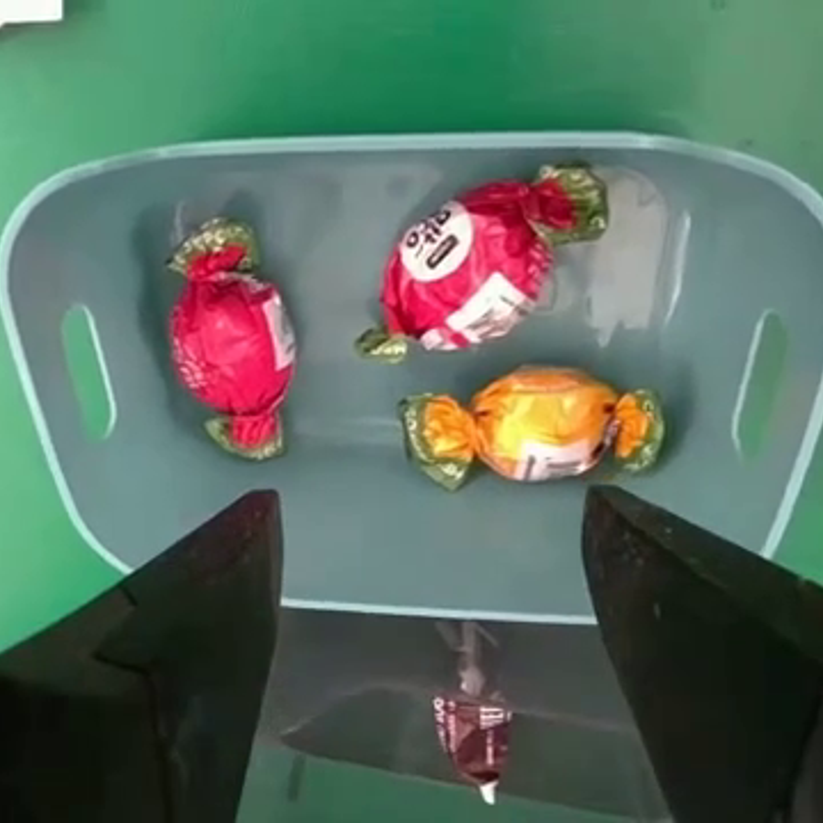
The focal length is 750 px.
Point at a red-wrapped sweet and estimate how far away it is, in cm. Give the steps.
Position in the image: (232, 332)
Edges: (172, 338), (293, 338)
Apparent size = 293 - 172 = 121 px
Actual size ~ 3.0 cm
Depth = focal length * actual size / apparent size = 750 * 3.0 / 121 = 18.6 cm
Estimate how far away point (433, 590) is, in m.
0.176
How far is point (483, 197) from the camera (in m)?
0.166
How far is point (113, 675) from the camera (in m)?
0.059
